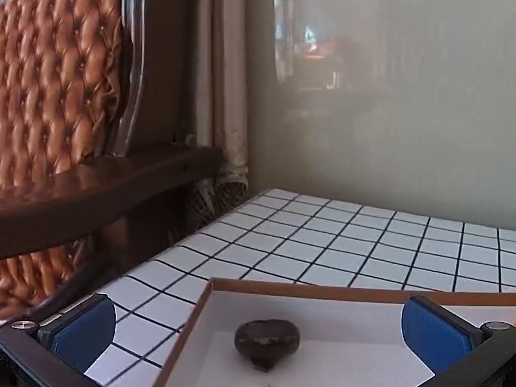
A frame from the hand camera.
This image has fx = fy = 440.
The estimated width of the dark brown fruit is 3.9 centimetres.
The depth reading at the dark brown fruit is 26.4 centimetres.
